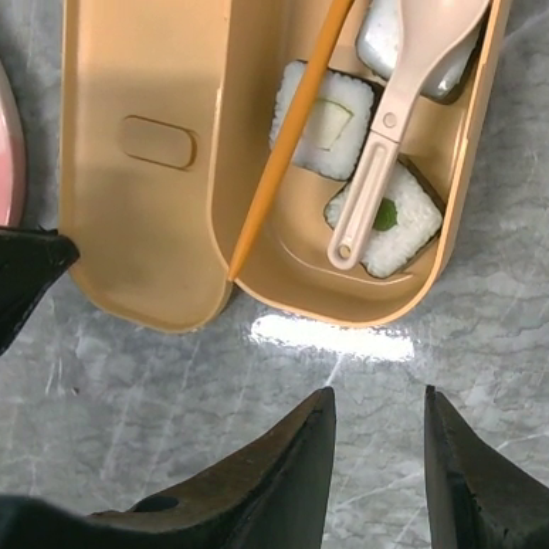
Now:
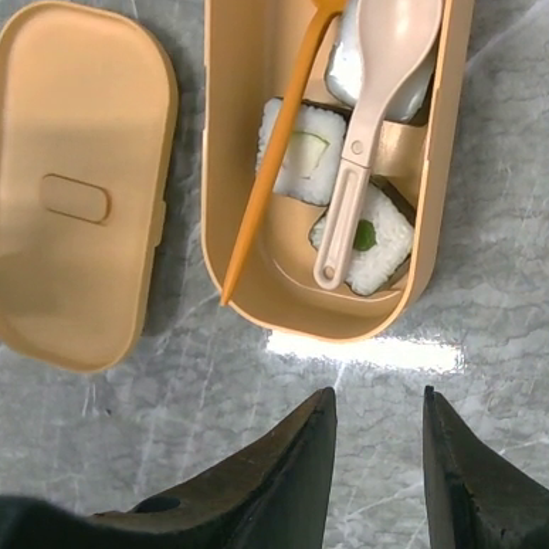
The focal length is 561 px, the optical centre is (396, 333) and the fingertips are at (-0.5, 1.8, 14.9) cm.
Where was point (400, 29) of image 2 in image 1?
out of view
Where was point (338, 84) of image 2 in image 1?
[370, 51]
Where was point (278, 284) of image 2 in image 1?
[283, 262]
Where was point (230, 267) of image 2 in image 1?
[240, 241]
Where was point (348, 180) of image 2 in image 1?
[375, 155]
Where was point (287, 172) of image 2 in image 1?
[305, 142]
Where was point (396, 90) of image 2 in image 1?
[436, 63]
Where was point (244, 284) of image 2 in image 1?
[251, 260]
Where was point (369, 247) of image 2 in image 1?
[389, 227]
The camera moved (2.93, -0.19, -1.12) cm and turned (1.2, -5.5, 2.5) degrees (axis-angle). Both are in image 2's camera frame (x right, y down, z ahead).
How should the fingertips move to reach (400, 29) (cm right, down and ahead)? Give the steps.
Same point in image 1: out of view, so can't triangulate
Depth: about 20.0 cm
Right of the camera: about 0.2 cm
Down from the camera: about -11.0 cm
Offset = (right, down, depth) - fingertips = (0.2, -11.0, 20.0) - (-0.5, 1.8, 14.9) = (0.7, -12.8, 5.1) cm
Between the fingers? no
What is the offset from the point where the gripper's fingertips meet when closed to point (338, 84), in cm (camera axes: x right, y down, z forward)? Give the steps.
Same point in image 1: (370, 51)
Lens distortion: small
With the camera's turn undone = (370, 51) rotated by (-1.2, 5.5, -2.5) degrees = (412, 66)
Shift in x = 412 - 338 = 74 px
Pixels from centre = 412 - 396 = 16 px
Depth = (focal length * move right - pixels from centre * move ahead) / shift = (561 * 2.93 - 16 * (-1.12)) / 74 = (1643.73 - (-17.92)) / 74 = 1661.65 / 74 = 22.5 cm
Right of the camera = (x - centre x) * depth / focal length = (338 - 396) * 22.5 / 561 = -2.3 cm
Down from the camera = (y - centre y) * depth / focal length = (84 - 333) * 22.5 / 561 = -10.0 cm
Offset = (right, down, depth) - fingertips = (-2.3, -10.0, 22.5) - (-0.5, 1.8, 14.9) = (-1.8, -11.8, 7.6) cm
Between the fingers? no
